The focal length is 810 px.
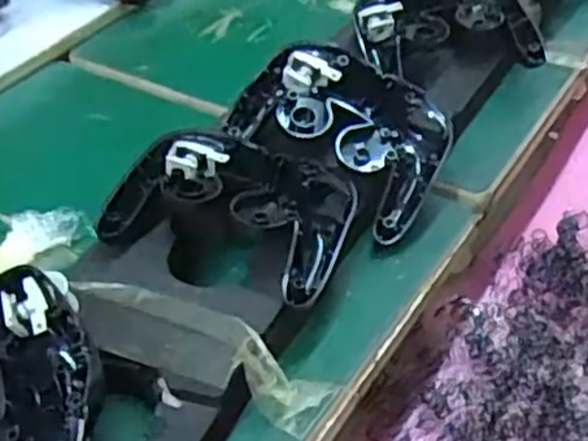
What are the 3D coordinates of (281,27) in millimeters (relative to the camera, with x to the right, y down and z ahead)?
(-12, -178, 746)

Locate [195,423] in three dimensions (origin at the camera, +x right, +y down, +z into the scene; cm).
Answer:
(-4.8, 9.8, 39.0)

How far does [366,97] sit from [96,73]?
0.263 metres

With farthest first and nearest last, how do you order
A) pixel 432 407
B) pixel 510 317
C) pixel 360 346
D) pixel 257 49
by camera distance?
pixel 257 49 > pixel 510 317 > pixel 432 407 > pixel 360 346

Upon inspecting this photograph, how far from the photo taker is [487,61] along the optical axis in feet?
1.970

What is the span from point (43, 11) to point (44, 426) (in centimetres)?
51.3

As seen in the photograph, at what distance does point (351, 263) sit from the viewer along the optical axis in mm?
498

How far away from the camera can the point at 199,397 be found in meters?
0.397

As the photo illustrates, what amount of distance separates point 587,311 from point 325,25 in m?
0.354

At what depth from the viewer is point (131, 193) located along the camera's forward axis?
0.478 meters

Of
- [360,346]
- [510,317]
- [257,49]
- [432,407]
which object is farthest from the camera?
[257,49]

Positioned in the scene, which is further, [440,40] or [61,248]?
[440,40]

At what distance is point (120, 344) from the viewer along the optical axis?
0.423 m

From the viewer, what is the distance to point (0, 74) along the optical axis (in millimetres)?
696

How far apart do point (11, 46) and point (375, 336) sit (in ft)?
1.541

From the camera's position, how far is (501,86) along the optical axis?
60.9 centimetres

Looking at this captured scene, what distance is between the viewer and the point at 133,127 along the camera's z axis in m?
0.632

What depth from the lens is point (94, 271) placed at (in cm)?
46.2

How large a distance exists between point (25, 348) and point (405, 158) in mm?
261

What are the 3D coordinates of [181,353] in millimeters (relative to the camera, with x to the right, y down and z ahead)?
(-58, 68, 415)

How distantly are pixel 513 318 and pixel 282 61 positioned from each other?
0.241 meters

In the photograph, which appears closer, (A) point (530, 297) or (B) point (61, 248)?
(B) point (61, 248)
